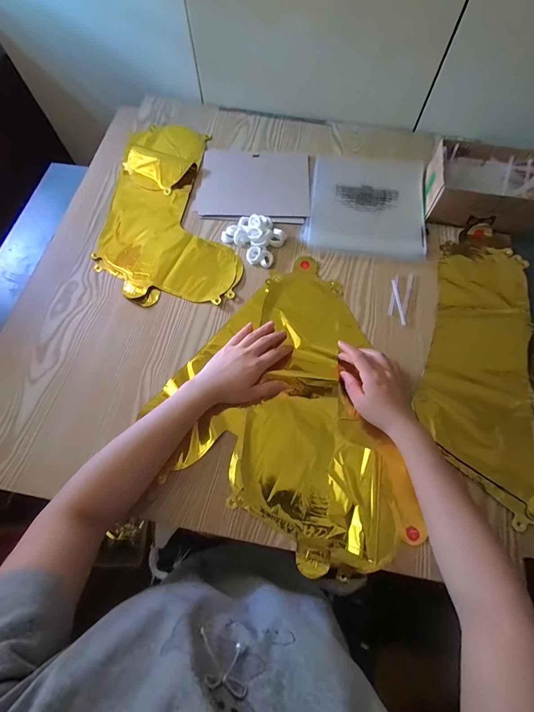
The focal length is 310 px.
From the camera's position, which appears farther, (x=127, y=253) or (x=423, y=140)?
(x=423, y=140)

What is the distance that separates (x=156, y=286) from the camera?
20.16 inches

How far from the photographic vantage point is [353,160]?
631 millimetres

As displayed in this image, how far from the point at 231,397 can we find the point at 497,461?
357 millimetres

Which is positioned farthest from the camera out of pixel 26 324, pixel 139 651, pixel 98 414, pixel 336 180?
pixel 336 180

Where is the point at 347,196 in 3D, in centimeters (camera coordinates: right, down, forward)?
(15.2, -30.2, 58.6)

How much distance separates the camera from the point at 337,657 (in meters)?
0.246

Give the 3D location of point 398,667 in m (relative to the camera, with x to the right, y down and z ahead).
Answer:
(0.186, 0.441, 0.440)

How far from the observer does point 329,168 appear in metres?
0.614

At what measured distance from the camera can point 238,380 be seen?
1.350ft

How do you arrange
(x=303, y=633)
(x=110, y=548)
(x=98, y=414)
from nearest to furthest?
(x=303, y=633) < (x=98, y=414) < (x=110, y=548)

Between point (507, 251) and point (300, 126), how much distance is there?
0.479m

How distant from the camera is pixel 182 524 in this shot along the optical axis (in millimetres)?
383

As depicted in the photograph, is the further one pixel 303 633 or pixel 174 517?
pixel 174 517

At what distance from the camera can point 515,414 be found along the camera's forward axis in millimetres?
429

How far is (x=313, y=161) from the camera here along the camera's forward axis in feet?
2.041

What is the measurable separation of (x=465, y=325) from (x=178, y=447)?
18.22 inches

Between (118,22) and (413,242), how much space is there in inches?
41.54

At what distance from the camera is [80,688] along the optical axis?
0.187 meters

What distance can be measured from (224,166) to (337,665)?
28.83 inches

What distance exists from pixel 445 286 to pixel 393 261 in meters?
0.094

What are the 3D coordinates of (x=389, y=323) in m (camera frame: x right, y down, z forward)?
(0.193, -0.051, 0.487)
